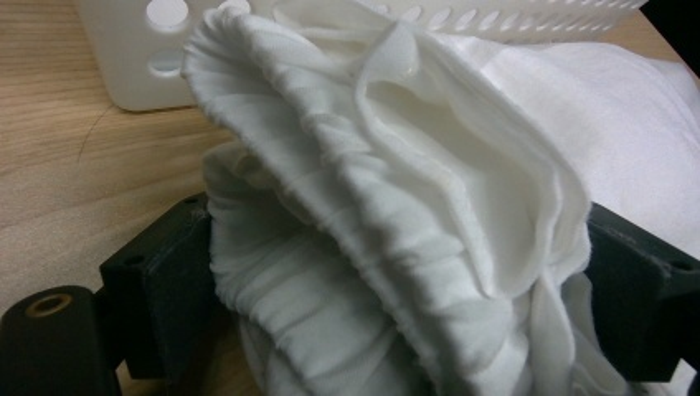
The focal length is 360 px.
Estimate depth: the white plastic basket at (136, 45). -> 0.084 metres
